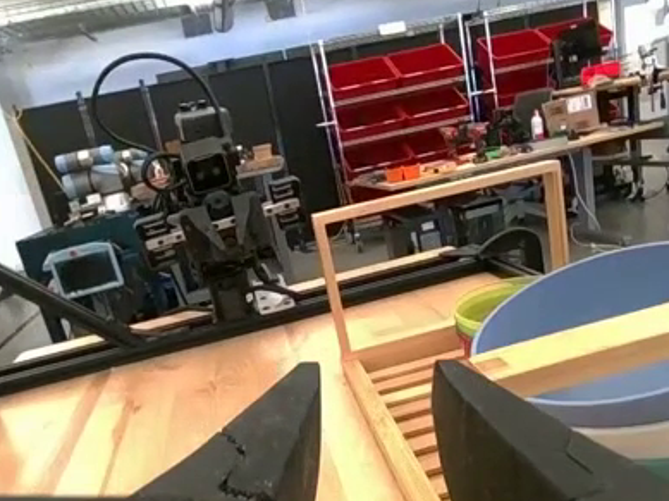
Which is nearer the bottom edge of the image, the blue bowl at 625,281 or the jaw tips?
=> the jaw tips
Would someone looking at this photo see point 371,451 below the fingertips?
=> yes
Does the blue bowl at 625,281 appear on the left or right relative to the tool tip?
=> right
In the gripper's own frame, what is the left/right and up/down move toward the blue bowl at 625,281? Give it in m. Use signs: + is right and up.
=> 0.170, -0.055
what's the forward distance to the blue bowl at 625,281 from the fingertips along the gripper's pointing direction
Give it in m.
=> 0.212
